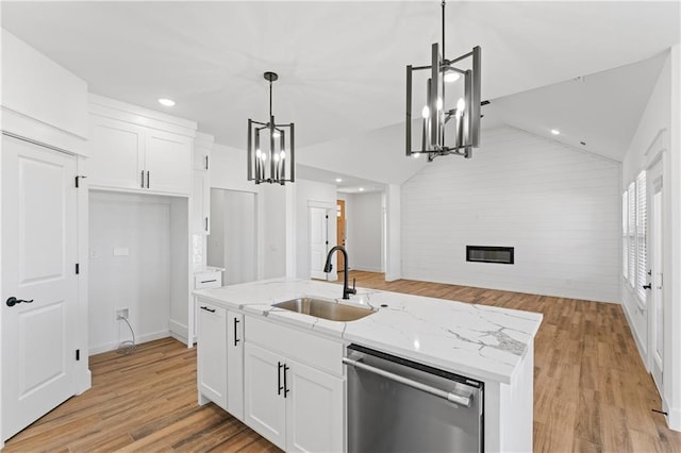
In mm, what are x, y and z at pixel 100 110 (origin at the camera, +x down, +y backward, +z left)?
(-1117, -3174, 2301)

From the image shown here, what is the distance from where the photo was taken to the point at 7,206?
7.37 feet

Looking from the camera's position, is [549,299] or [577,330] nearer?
[577,330]

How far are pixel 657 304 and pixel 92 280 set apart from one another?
18.4 ft

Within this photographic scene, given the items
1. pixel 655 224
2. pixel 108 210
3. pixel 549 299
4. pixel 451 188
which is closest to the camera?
pixel 655 224

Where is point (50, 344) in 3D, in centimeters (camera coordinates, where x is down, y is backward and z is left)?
(92, -260, 228)

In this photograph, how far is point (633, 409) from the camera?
259 cm

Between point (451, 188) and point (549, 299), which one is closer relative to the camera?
point (549, 299)

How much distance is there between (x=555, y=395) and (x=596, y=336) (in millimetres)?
2112

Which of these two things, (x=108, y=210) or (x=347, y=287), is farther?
(x=108, y=210)

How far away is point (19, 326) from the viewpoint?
91.9 inches

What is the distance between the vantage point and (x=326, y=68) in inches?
106

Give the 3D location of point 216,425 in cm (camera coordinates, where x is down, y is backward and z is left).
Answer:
(143, -238, 89)

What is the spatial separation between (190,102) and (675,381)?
4.61 meters

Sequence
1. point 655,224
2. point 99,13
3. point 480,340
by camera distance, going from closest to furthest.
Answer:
1. point 480,340
2. point 99,13
3. point 655,224

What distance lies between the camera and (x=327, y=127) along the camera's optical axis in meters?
4.24

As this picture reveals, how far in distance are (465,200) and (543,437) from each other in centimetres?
631

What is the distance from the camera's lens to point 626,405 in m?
2.66

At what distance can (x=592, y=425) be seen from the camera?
240 centimetres

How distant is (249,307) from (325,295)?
0.58m

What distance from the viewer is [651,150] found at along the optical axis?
3.00 metres

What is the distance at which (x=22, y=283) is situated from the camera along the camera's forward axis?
236cm

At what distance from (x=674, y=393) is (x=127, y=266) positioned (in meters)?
5.14
